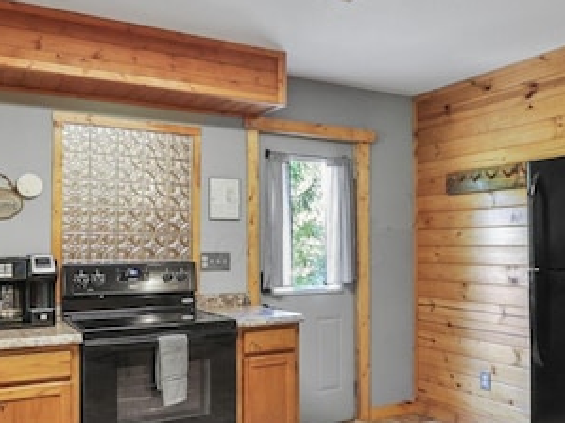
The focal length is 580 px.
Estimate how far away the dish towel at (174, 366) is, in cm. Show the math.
Edge pixels: (171, 334), (171, 406)
Physical size: about 34.3 cm
Size in the image = 406 - 334 = 72 px
Distance from the camera = focal length * physical size / size in the image = 580 * 34.3 / 72 = 276.3 cm
